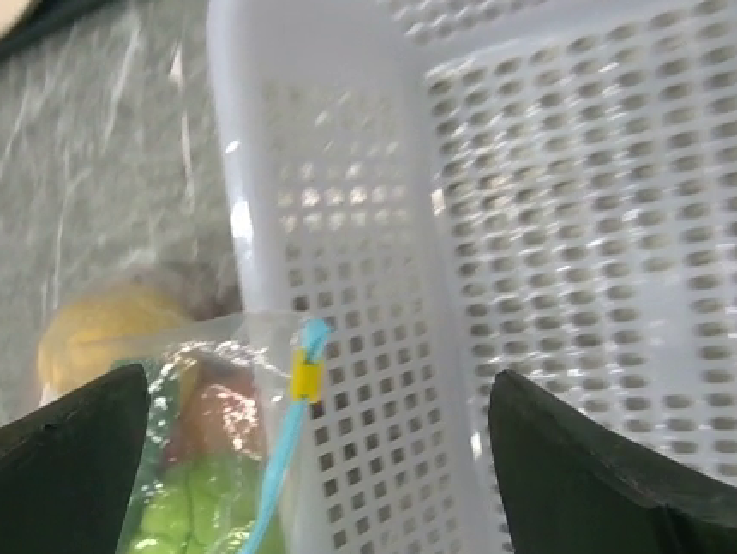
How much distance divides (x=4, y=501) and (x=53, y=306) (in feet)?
1.380

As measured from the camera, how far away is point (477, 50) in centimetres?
30.4

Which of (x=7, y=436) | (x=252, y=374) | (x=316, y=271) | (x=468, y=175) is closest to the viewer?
(x=7, y=436)

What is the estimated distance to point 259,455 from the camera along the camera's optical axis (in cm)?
24.1

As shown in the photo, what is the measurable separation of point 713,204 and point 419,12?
0.140 meters

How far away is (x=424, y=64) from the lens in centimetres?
31.2

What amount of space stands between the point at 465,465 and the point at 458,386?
38 mm

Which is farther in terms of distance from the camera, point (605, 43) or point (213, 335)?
point (605, 43)

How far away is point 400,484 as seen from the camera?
29.3 cm

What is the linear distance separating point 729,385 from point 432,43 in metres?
0.188

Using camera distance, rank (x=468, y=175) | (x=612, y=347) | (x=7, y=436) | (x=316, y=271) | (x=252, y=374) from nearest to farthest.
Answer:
(x=7, y=436) → (x=252, y=374) → (x=316, y=271) → (x=612, y=347) → (x=468, y=175)

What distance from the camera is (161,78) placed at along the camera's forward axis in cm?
40.3

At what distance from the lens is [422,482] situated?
0.302 metres

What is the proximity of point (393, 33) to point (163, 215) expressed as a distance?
19.5cm

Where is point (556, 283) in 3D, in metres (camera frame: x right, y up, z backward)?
(0.082, -0.003, -0.298)

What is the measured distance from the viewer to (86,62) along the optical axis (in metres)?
0.432

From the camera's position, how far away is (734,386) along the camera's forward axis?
0.269 metres

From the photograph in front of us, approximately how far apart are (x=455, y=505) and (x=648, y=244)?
0.477 feet

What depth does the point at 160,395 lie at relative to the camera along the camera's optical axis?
0.874 ft

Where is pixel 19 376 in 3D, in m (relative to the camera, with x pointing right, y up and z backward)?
(-0.264, -0.075, -0.493)

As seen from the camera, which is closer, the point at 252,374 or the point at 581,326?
the point at 252,374

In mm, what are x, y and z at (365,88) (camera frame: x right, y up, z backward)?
(-1, 81, -293)
